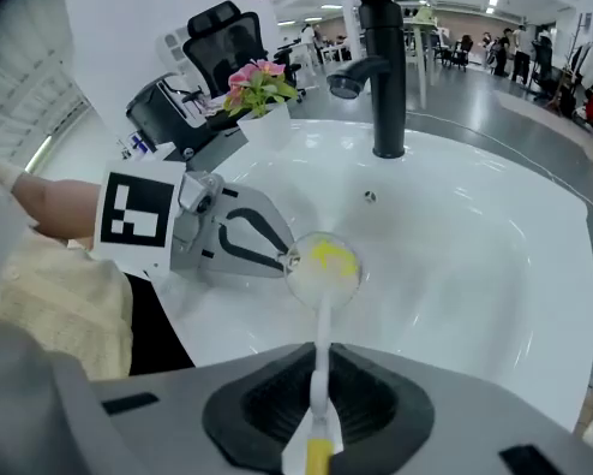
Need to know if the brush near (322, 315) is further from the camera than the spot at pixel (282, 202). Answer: no
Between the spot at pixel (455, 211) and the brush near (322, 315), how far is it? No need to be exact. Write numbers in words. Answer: one hundred eighty-six millimetres
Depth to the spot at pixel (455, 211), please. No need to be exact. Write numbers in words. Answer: one hundred fifty-seven millimetres
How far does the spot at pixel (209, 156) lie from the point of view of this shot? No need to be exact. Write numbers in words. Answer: one thousand nine hundred six millimetres
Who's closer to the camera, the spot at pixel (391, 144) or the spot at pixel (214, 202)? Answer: the spot at pixel (214, 202)
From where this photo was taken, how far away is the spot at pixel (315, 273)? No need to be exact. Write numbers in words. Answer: one hundred seventy millimetres
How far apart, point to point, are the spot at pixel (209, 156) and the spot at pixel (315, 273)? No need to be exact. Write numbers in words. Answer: two thousand two hundred five millimetres
